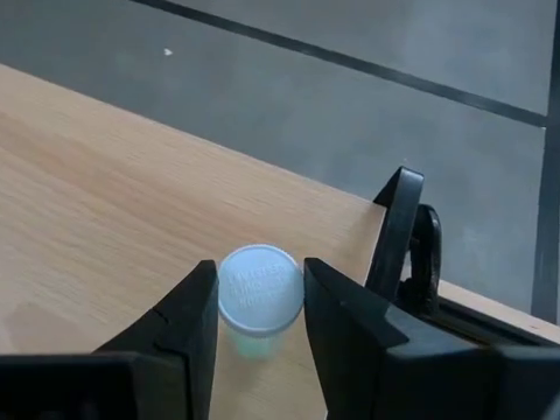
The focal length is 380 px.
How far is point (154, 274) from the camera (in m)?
0.179
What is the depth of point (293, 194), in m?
0.202
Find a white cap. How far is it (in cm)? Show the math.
Location: (261, 287)
Opposite edges: (261, 244), (261, 336)
Apparent span = 336 − 244 = 92 px
True span ≈ 2.5 cm
Distance from the camera = focal length × true span ÷ apparent span = 380 × 2.5 ÷ 92 = 10.3 cm
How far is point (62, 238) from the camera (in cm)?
18.6
